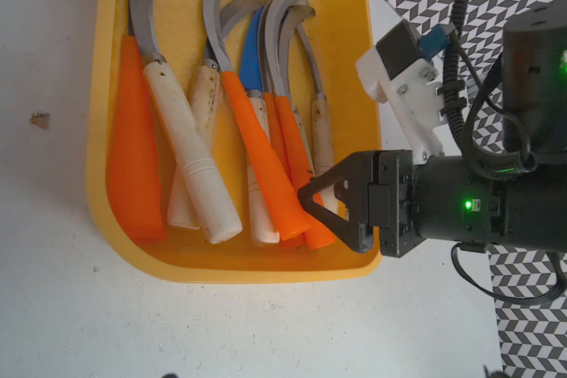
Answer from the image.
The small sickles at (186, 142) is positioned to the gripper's left.
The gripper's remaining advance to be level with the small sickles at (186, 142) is 15 cm.
